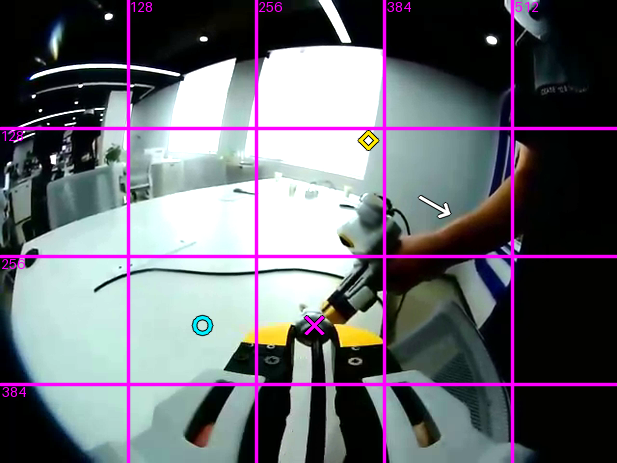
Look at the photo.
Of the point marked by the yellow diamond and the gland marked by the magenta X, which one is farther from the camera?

The point marked by the yellow diamond is the more distant one.

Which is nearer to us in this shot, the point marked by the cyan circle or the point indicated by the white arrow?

The point marked by the cyan circle, I think.

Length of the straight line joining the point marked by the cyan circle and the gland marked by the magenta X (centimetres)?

30 centimetres or so.

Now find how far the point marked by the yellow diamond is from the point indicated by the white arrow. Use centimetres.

roughly 129 centimetres

